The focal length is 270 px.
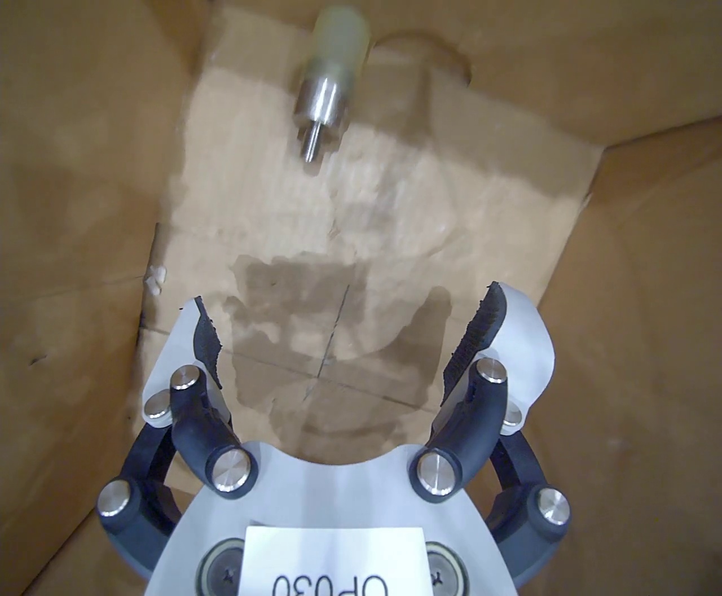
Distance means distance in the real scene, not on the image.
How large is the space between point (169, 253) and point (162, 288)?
64 mm

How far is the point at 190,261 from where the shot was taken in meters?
0.464

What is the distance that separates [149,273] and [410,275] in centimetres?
44.5

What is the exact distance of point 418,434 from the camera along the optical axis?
0.551 meters

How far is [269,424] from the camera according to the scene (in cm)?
54.3

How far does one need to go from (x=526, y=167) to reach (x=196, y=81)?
0.537 m

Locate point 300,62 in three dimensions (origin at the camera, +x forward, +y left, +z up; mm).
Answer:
(389, 61, 347)

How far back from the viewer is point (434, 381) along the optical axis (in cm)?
52.5

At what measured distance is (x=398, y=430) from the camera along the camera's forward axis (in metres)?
0.550

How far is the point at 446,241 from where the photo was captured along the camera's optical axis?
0.457m

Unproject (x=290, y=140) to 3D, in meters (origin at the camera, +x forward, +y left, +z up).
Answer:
(0.417, 0.081, 0.240)

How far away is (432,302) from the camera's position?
1.586ft

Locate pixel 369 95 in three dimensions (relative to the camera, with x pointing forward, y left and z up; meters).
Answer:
(0.400, -0.042, 0.304)

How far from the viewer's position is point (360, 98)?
40.1 cm

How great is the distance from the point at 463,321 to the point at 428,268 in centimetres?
12.1

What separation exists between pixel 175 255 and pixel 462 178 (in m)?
0.494

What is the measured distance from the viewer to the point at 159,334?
49.5cm

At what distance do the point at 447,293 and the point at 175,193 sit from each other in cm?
48.4
